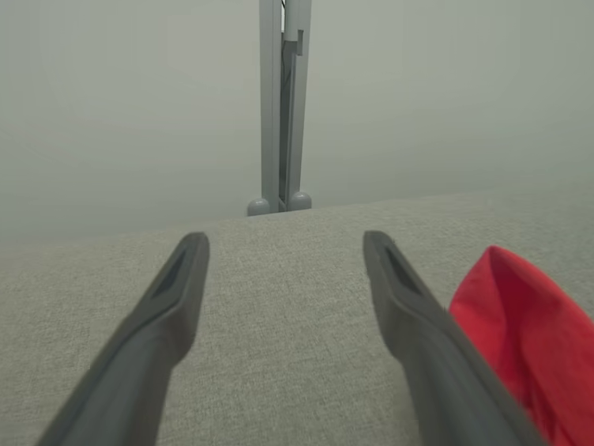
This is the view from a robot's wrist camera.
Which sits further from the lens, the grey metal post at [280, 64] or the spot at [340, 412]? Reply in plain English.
Of the two, the spot at [340, 412] and the grey metal post at [280, 64], the farther is the grey metal post at [280, 64].
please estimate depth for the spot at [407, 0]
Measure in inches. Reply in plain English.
The depth of the spot at [407, 0] is 22.6 in.
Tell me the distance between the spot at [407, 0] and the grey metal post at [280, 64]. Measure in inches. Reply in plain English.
The spot at [407, 0] and the grey metal post at [280, 64] are 8.5 in apart.
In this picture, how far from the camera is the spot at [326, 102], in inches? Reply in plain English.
The picture puts the spot at [326, 102] at a depth of 24.6 in.
